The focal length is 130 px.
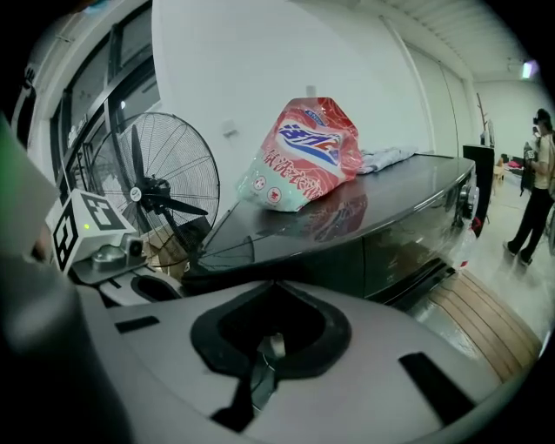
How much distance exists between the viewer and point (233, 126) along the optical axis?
66.8 centimetres

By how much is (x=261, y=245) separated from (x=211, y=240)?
10.8 cm

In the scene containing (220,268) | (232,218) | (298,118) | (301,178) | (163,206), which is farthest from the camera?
(163,206)

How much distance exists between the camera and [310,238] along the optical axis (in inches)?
4.87

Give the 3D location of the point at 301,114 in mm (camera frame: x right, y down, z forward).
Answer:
(47, -210, 211)

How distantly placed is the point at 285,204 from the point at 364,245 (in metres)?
0.12

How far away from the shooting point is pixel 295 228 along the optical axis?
15.2 cm

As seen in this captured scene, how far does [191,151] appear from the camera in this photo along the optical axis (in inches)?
19.42

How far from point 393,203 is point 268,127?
819 mm

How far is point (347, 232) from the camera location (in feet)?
0.36

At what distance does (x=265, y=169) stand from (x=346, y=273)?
18.0 cm

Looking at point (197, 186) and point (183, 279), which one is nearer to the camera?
point (183, 279)

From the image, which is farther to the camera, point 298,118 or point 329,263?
point 298,118

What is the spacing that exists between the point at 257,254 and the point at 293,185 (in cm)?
11.0

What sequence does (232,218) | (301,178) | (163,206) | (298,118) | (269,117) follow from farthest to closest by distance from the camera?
(269,117)
(163,206)
(232,218)
(298,118)
(301,178)

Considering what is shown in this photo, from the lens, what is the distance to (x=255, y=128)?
687 mm

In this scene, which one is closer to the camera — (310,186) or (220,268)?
(220,268)

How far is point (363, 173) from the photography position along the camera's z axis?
240 mm

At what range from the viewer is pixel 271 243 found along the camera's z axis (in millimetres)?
146

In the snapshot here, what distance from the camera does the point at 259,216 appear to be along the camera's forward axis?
234mm

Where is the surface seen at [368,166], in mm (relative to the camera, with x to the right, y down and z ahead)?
(196, -118, 237)

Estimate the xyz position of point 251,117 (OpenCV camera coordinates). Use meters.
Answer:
(-0.155, -0.632, 0.657)

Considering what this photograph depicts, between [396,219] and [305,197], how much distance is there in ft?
0.38
